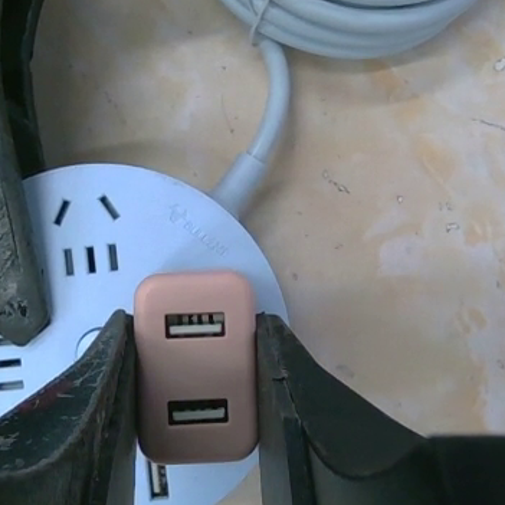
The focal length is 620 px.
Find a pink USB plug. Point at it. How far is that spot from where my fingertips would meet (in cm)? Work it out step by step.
Where the fingertips would meet: pixel (208, 324), depth ≈ 14.9 cm
Pink USB plug: pixel (196, 392), depth ≈ 12.8 cm
Forward = object depth - fingertip depth = 12.8 - 14.9 = -2.1 cm
Right of the fingertips ≈ -0.2 cm
Down from the fingertips ≈ 1.1 cm
Total distance = √(forward² + right² + down²) = √((-2.1)² + (-0.2)² + 1.1²) = 2.4 cm
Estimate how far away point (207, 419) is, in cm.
12.8
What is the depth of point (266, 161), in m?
0.205
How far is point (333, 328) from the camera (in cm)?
20.4
